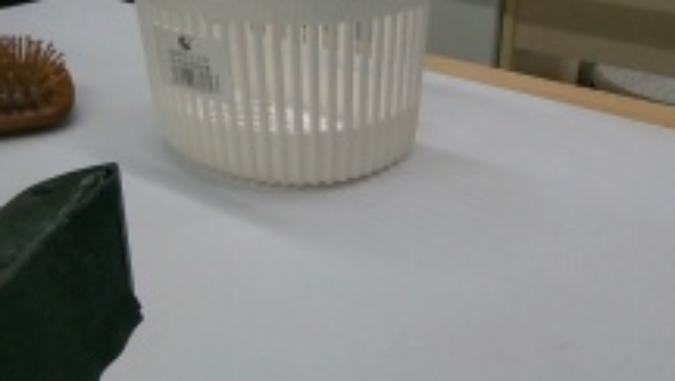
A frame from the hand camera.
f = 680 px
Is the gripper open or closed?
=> I can't tell, because the photo doesn't clearly show both of the gripper's fingers.
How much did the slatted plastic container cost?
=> Can't tell from the photo.
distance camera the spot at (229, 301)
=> about 10.0 in
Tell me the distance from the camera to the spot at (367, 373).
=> about 8.7 in
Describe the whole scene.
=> A white plastic basket with vertical slats and a barcode label stands on a white surface with a wooden edge. Part of a brown hairbrush is at the left, and a dark green object sticks in from the lower left. Some blurry furniture is visible in the background at the upper right.
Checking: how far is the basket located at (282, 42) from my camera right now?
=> about 11.5 in
